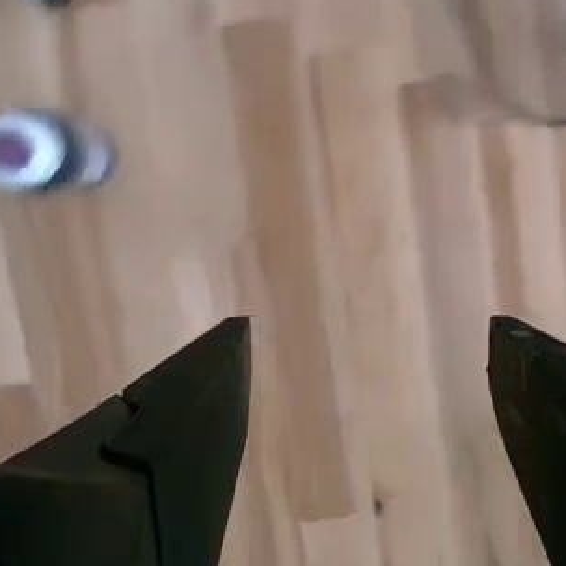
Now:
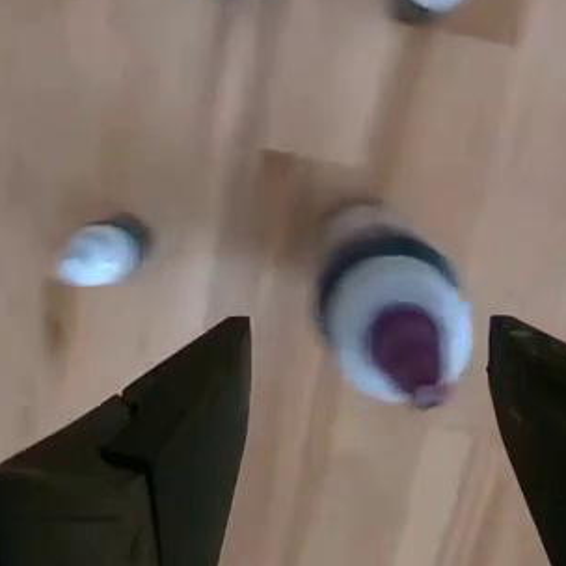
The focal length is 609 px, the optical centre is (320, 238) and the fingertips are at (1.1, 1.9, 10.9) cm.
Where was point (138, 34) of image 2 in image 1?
out of view
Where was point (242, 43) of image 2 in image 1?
out of view
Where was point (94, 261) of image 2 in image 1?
out of view
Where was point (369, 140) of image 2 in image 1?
[62, 88]
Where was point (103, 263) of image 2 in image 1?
out of view
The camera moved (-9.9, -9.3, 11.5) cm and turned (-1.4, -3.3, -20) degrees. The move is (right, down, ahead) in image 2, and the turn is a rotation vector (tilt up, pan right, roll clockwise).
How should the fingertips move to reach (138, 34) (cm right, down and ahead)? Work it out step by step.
Same point in image 1: out of view, so can't triangulate
Depth by eye ~ 20.2 cm
Right of the camera = (x - centre x) * depth / focal length = (138 - 320) * 20.2 / 609 = -6.0 cm
Down from the camera = (y - centre y) * depth / focal length = (34 - 238) * 20.2 / 609 = -6.8 cm
Offset = (right, down, depth) - fingertips = (-6.0, -6.8, 20.2) - (1.1, 1.9, 10.9) = (-7.1, -8.7, 9.3) cm
Between the fingers? no
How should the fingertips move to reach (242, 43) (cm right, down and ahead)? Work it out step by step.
Same point in image 1: out of view, so can't triangulate
Depth by eye ~ 20.3 cm
Right of the camera = (x - centre x) * depth / focal length = (242 - 320) * 20.3 / 609 = -2.6 cm
Down from the camera = (y - centre y) * depth / focal length = (43 - 238) * 20.3 / 609 = -6.5 cm
Offset = (right, down, depth) - fingertips = (-2.6, -6.5, 20.3) - (1.1, 1.9, 10.9) = (-3.7, -8.4, 9.4) cm
Between the fingers? no
